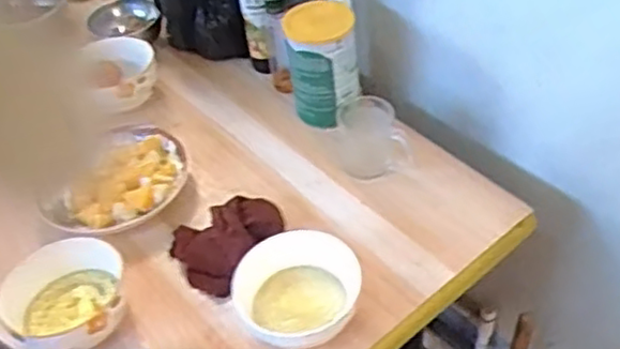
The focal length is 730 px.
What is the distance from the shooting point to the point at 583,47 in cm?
86.5

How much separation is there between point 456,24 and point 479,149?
0.634 feet

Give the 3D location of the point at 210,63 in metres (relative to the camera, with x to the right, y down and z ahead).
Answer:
(-0.158, -0.178, 1.177)

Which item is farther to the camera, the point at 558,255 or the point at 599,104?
the point at 558,255

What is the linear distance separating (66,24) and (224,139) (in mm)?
407

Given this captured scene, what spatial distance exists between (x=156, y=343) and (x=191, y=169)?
0.24 metres

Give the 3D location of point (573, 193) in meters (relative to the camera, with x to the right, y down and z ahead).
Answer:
(0.364, 0.026, 0.982)

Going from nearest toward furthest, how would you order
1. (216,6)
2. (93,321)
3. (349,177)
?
(93,321)
(349,177)
(216,6)

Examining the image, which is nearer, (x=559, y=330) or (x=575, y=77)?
(x=575, y=77)

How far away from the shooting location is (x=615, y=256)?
0.99m

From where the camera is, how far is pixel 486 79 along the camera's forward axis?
101.3cm

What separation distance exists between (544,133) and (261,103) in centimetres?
41.0

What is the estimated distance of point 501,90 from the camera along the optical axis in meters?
1.00

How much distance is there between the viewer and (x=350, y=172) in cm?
97.7

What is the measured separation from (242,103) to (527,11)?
1.421 ft

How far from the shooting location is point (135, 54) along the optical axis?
1.13m

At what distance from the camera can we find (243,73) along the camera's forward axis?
1.16 meters

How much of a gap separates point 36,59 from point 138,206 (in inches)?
13.25

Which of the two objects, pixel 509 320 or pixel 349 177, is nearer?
pixel 349 177

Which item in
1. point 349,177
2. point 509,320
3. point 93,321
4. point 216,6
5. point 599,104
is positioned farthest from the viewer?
point 509,320

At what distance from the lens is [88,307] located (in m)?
0.86

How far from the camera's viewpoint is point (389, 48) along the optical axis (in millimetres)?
1092

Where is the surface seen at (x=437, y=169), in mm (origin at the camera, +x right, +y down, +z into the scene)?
(170, -7, 957)
